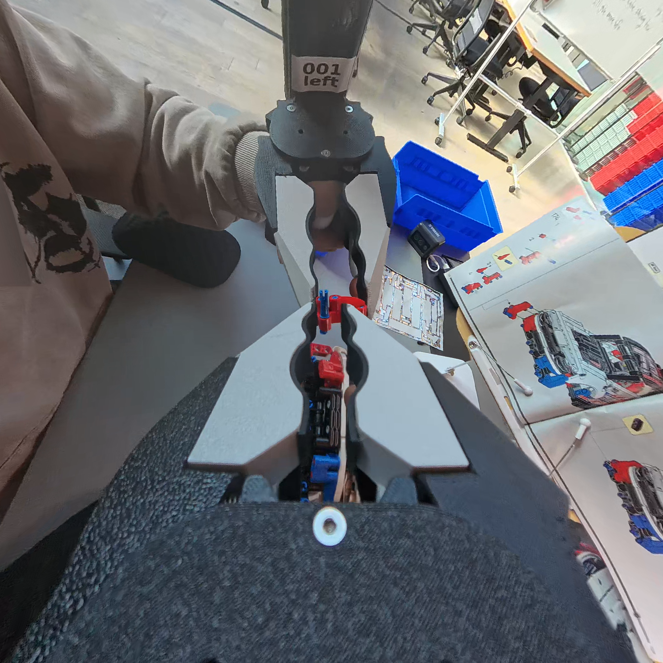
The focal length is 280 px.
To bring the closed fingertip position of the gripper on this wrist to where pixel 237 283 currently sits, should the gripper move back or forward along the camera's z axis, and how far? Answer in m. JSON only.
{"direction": "forward", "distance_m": 0.341}

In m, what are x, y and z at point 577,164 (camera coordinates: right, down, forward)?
(3.662, -2.483, 4.146)

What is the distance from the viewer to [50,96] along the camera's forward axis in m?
0.255

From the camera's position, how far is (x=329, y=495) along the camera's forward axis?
0.168 metres

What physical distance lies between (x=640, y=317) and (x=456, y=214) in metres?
0.458

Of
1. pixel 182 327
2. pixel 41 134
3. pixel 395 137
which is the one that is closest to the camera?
pixel 41 134

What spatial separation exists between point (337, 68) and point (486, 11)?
11.979ft

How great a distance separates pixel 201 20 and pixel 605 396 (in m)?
3.024

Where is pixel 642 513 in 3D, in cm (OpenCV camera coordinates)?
(35.6, 20.9, 31.9)

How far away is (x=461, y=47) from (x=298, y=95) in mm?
3727

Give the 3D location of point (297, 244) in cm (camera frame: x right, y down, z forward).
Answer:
(-2.1, -5.4, 17.4)

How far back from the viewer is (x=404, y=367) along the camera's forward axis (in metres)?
0.092

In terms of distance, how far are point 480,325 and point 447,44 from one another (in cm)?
501.4

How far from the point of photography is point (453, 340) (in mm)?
646

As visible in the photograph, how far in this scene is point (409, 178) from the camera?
0.816 metres

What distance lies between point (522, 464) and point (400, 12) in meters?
5.669

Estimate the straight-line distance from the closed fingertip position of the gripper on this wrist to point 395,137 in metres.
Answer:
2.826

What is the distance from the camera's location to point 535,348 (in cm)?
37.8

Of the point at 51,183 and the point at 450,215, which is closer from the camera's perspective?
the point at 51,183

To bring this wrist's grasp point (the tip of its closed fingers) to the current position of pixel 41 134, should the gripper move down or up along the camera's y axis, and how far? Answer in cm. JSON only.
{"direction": "up", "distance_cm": 17.6}

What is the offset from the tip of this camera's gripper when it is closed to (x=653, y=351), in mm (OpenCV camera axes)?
(355, 36, 154)

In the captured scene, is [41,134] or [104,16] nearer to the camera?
[41,134]

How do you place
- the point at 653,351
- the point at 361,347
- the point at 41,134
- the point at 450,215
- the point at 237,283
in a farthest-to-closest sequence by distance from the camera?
1. the point at 450,215
2. the point at 237,283
3. the point at 653,351
4. the point at 41,134
5. the point at 361,347

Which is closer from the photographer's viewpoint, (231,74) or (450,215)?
(450,215)

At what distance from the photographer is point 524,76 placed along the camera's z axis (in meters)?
3.140

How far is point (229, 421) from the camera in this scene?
73 millimetres

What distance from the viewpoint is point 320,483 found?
17.0 centimetres
